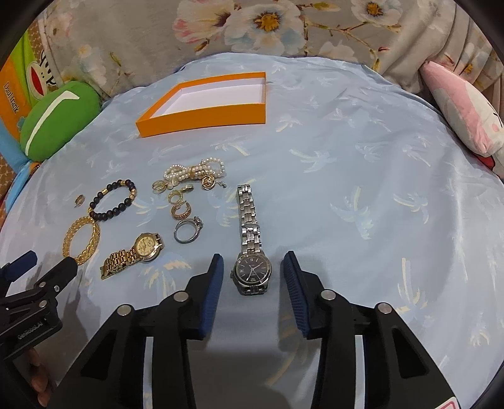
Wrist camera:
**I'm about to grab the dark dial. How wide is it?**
2.1 cm.

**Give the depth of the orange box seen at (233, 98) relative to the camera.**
32.7 cm.

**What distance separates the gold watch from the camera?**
13.4 cm.

